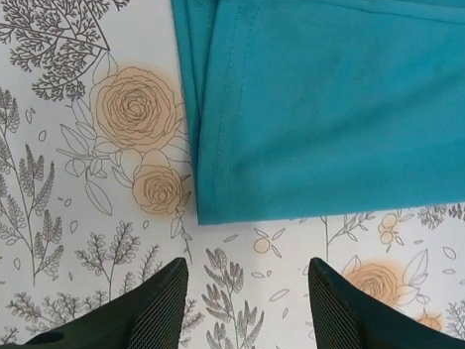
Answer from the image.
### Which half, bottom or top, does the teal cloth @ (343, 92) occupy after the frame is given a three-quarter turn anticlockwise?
Bottom.

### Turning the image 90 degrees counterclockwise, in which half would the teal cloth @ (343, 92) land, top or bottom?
Top.

